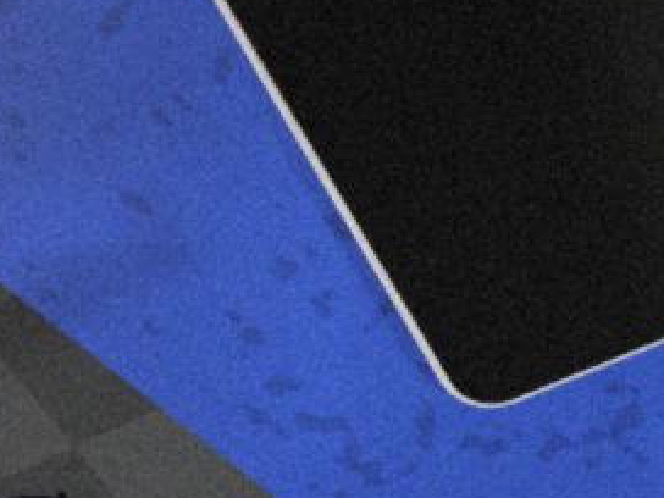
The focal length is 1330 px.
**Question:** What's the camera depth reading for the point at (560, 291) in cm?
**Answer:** about 22.8 centimetres

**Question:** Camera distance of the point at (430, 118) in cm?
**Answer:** about 21.3 centimetres

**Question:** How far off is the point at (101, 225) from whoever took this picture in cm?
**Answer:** about 23.6 centimetres

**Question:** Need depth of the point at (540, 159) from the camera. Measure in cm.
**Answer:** about 21.5 centimetres

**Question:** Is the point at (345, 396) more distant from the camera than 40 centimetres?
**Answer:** no

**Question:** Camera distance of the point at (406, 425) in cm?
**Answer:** about 25.4 centimetres

